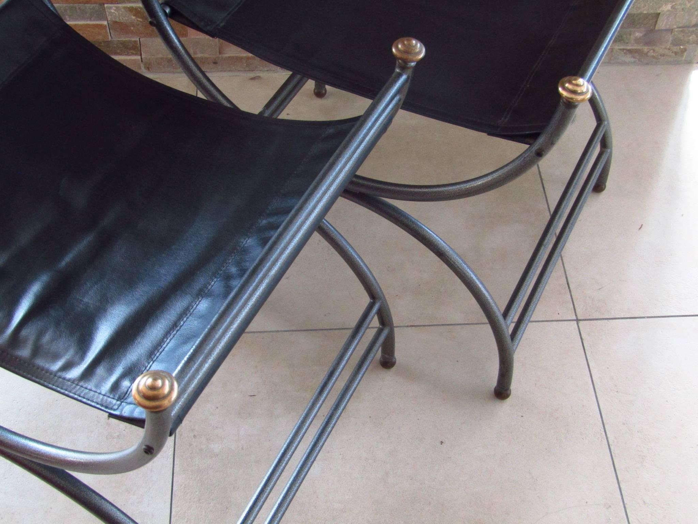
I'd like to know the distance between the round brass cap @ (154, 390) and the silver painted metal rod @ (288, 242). approx. 0.21 m
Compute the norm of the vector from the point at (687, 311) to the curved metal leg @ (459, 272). approx. 0.52 m
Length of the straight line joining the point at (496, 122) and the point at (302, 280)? approx. 0.51 m
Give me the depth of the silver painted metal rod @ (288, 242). approx. 0.98 m
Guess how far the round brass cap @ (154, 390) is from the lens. approx. 0.85 m
